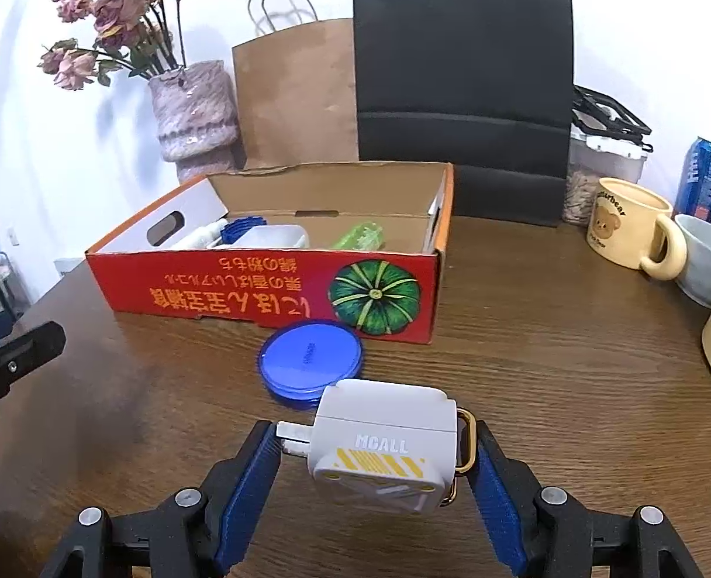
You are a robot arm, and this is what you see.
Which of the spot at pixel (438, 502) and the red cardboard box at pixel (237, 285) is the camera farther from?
The red cardboard box at pixel (237, 285)
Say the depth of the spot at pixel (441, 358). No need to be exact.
23cm
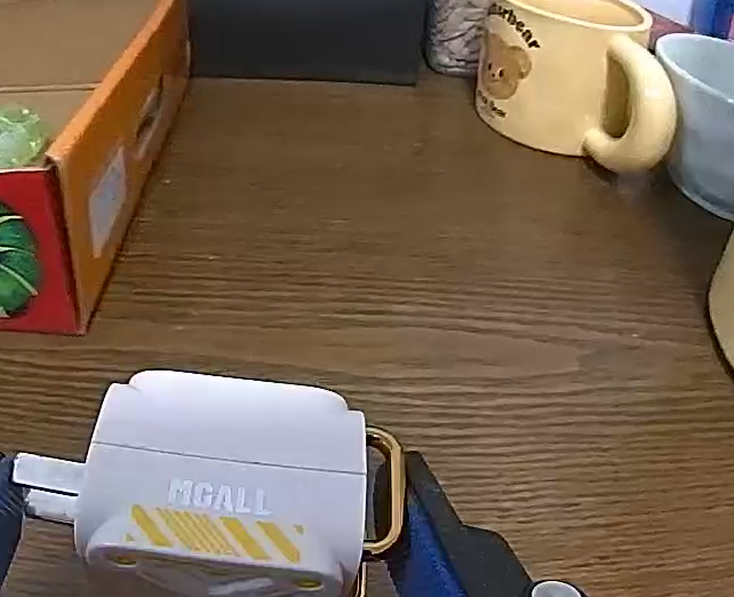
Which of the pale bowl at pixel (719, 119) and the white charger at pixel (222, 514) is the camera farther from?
The pale bowl
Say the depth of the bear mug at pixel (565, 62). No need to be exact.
33cm
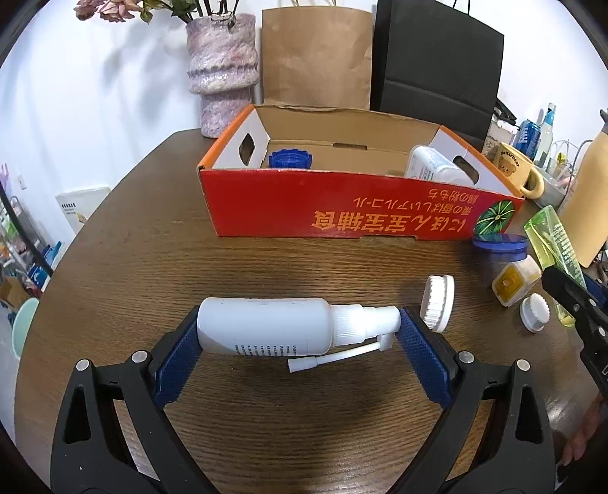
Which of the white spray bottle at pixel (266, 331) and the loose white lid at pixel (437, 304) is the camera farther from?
The loose white lid
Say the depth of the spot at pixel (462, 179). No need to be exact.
18cm
